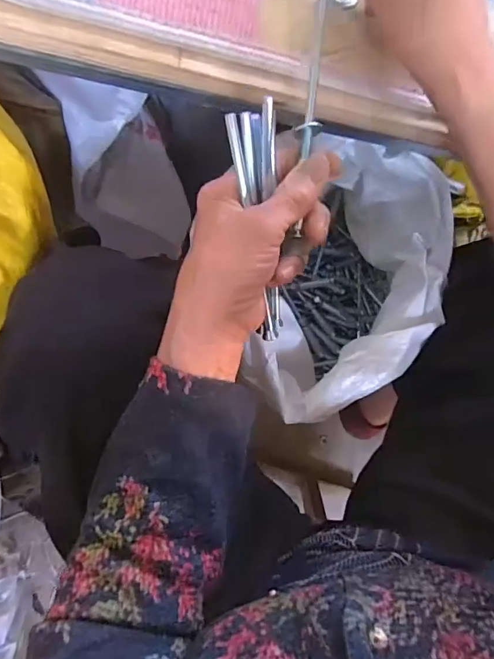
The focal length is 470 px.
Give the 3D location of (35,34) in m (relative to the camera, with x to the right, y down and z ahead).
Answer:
(-0.134, -0.187, 0.297)

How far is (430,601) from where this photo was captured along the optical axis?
0.250 metres

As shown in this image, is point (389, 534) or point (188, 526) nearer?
point (188, 526)

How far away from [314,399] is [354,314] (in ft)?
0.828

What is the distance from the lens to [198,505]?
0.285m

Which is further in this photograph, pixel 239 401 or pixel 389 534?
pixel 389 534

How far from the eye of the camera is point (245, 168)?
27.0 centimetres

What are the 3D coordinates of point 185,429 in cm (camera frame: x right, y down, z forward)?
(-3.6, 5.9, 27.4)

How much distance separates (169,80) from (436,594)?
1.160ft

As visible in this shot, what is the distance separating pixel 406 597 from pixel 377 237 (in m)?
0.420

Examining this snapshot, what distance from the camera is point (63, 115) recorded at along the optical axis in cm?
46.7

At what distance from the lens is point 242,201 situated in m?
0.277

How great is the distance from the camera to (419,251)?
47.5 cm

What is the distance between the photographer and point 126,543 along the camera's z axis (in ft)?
0.878

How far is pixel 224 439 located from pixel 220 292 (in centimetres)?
10.0

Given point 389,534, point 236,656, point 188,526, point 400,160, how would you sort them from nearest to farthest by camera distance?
point 236,656, point 188,526, point 389,534, point 400,160

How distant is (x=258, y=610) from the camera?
0.279m

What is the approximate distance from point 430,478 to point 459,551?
0.062 meters

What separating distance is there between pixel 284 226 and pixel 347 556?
0.266 metres

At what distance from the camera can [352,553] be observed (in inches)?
14.61

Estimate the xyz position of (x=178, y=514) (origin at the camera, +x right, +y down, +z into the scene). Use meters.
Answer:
(-0.040, 0.108, 0.273)

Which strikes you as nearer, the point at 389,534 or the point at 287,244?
the point at 287,244

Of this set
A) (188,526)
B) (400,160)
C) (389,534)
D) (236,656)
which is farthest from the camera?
(400,160)
